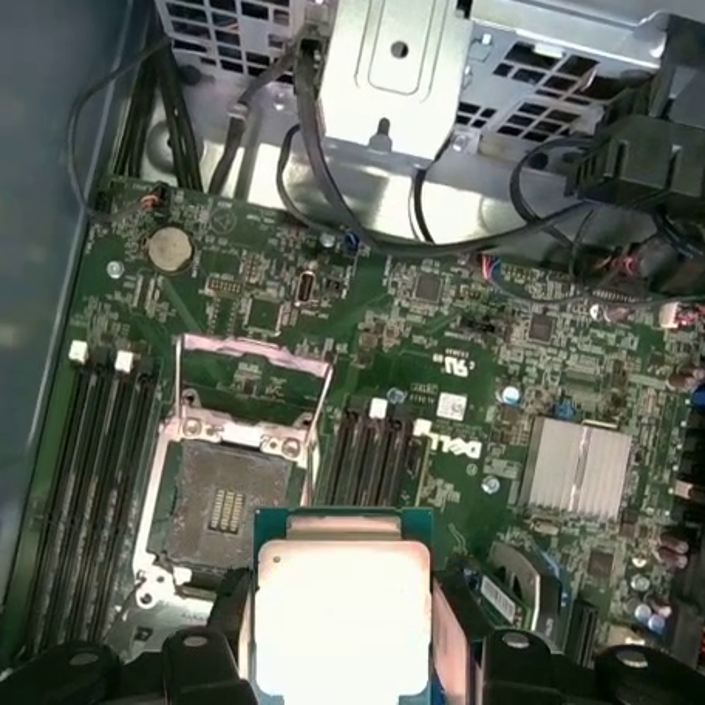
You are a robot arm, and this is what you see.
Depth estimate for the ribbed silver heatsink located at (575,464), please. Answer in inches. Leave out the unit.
11.2

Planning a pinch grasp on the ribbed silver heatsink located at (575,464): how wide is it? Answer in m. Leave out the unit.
0.046

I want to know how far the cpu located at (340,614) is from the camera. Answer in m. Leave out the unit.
0.150

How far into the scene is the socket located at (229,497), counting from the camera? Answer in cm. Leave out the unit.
28.5

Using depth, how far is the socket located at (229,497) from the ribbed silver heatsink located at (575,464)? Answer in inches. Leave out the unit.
6.4

